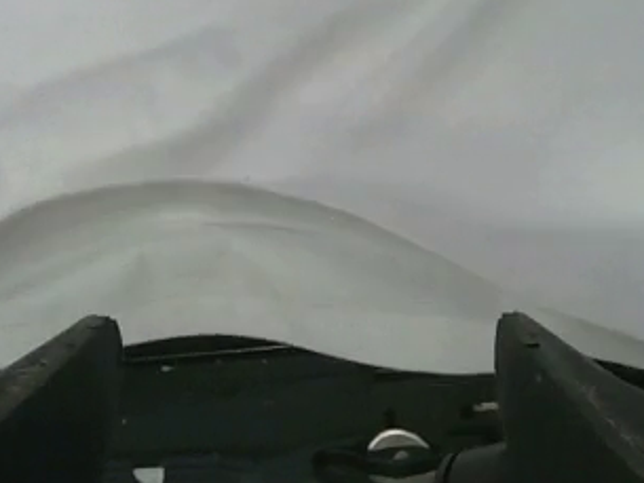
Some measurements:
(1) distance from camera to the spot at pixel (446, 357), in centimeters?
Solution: Maybe 32 cm.
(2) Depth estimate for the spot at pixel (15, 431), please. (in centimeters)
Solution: The depth is 10 cm.
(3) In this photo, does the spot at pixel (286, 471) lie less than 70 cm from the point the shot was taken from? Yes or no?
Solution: Yes
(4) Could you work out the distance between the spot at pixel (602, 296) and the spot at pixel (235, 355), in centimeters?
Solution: Around 15 cm.
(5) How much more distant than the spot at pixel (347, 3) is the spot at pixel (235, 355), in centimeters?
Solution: Looks like 5 cm.
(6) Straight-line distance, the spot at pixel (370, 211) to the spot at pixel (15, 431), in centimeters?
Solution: Somewhere around 23 cm.
